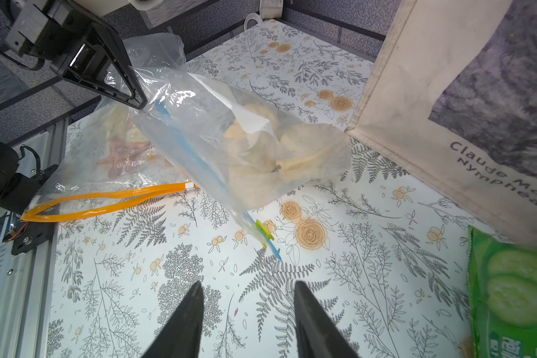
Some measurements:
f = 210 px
1. Tell me the up/down offset of the bag seen at column 446, row 111 relative to the end effector's line of sight in the wrist image. (Unit: mm)
46 millimeters up
2. From the camera, how far is the bag seen at column 446, row 111 (mm)?
224 millimeters
3. Tell me the sideways distance I'd have to cover to line up with the bag seen at column 446, row 111. (Unit: mm)
216 millimeters right
